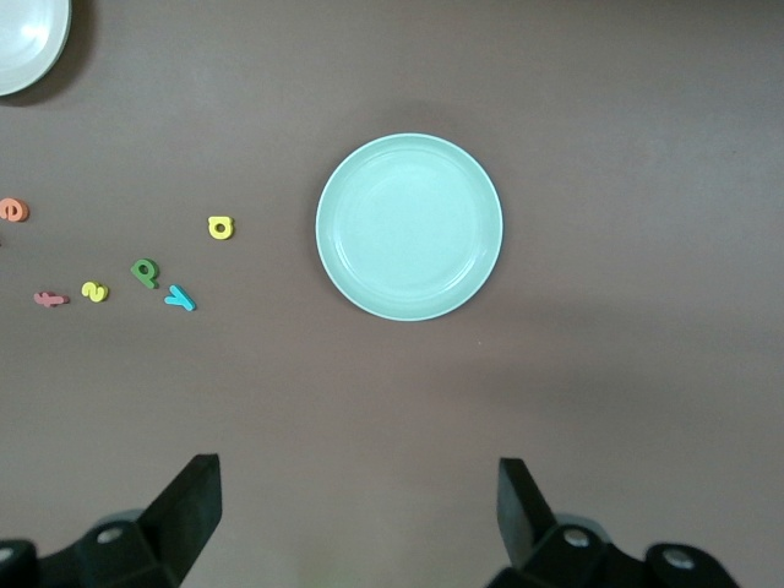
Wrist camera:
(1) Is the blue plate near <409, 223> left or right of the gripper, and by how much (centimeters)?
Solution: For the blue plate near <409, 223>: 3.0 cm to the right.
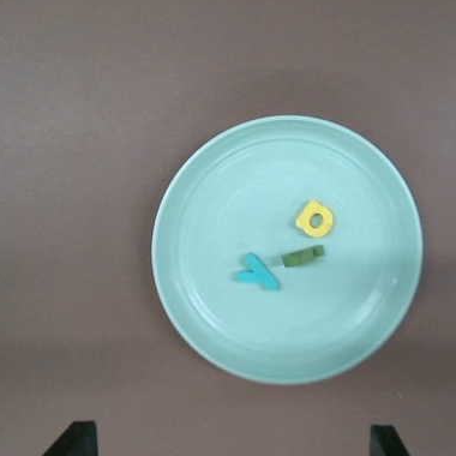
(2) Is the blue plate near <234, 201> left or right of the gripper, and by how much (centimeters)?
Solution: For the blue plate near <234, 201>: 1.3 cm to the left.
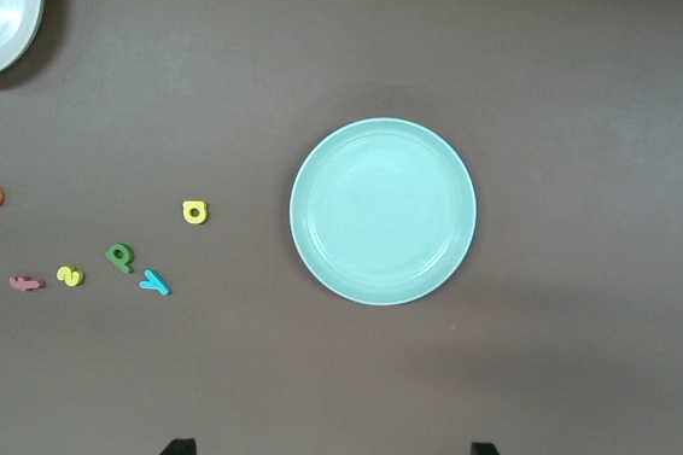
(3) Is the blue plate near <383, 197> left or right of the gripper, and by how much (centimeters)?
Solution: For the blue plate near <383, 197>: 3.0 cm to the right.
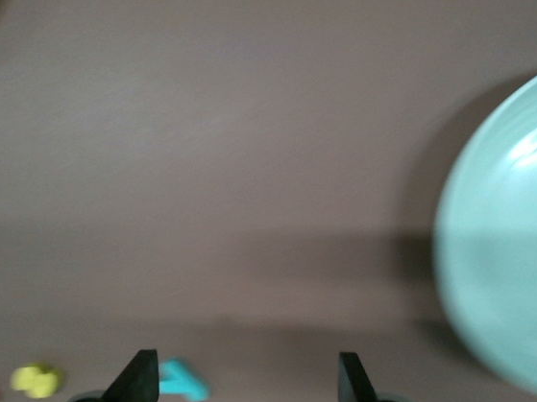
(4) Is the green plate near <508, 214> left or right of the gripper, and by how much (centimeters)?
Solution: For the green plate near <508, 214>: 15.1 cm to the right.
